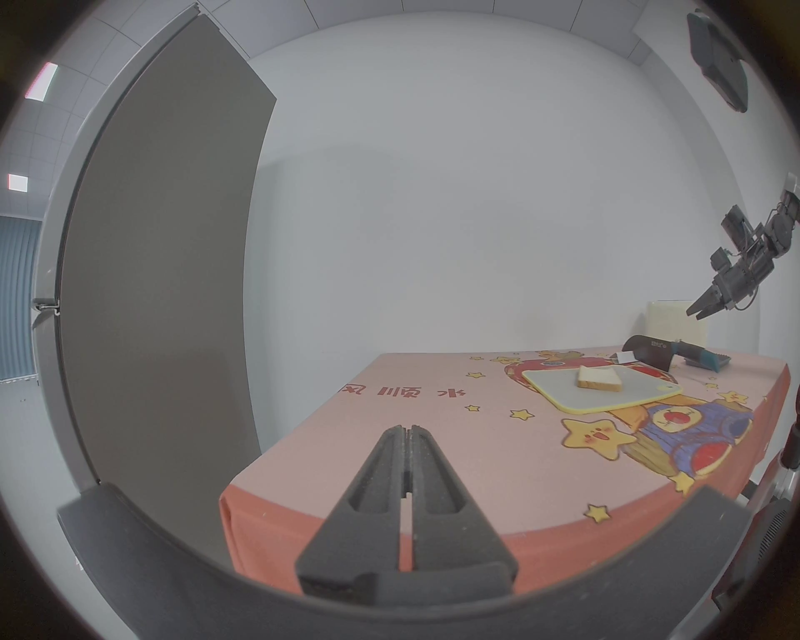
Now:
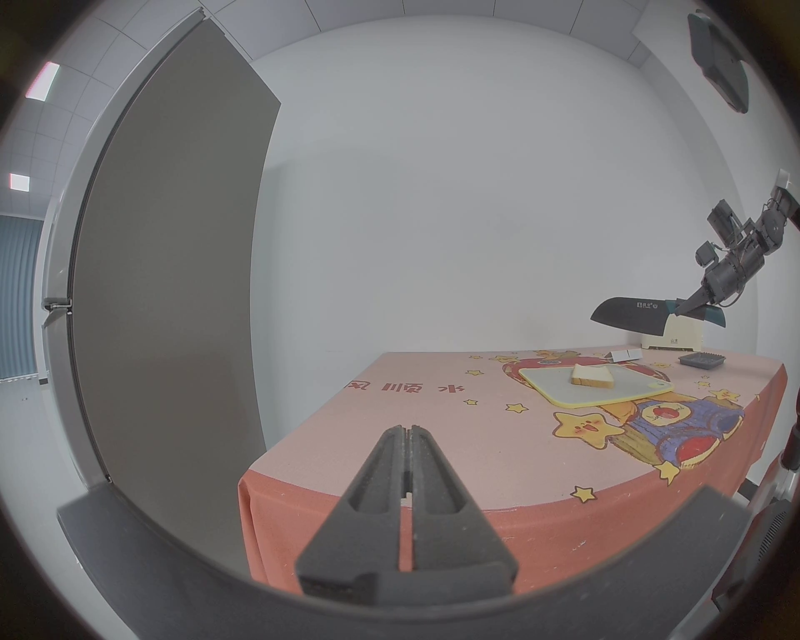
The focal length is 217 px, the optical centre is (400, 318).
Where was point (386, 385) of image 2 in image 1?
[383, 389]
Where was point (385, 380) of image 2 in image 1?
[381, 383]
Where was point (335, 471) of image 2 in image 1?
[323, 490]
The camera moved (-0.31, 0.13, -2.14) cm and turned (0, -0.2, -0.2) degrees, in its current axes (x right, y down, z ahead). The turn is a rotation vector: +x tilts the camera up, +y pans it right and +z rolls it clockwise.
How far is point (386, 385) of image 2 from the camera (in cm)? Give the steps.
In image 1: (383, 389)
Lens distortion: small
With the camera's turn undone = (383, 389) rotated by (0, 0.2, 0.2) degrees = (384, 389)
Disparity in y = 389 - 385 = 4 px, too small to triangulate
Depth ≈ 37.2 cm
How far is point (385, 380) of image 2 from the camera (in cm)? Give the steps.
In image 1: (381, 383)
Lens distortion: small
With the camera's turn undone = (381, 383) rotated by (0, 0.2, 0.2) degrees = (382, 383)
Disparity in x = 382 - 385 = -3 px, too small to triangulate
Depth ≈ 40.1 cm
